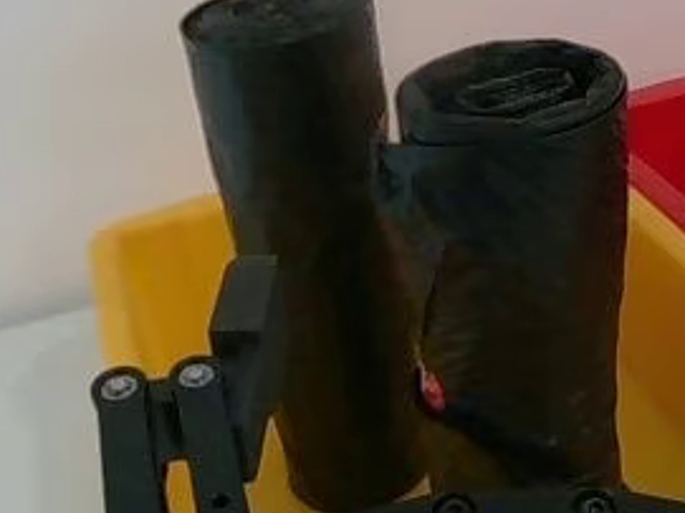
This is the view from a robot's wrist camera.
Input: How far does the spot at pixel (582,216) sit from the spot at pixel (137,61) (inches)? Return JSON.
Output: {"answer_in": 10.9}
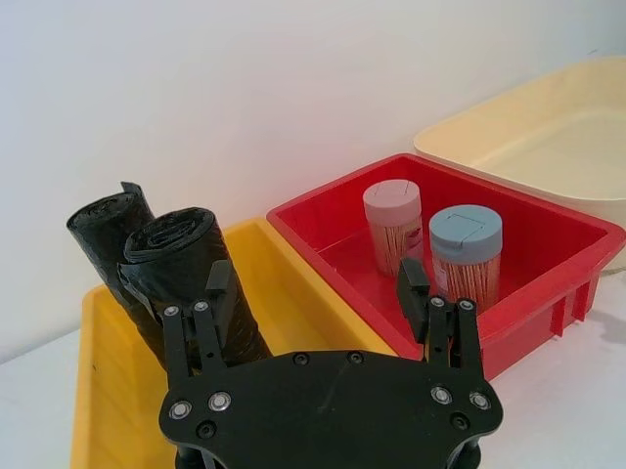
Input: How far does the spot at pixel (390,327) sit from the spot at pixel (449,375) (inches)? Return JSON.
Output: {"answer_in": 4.9}
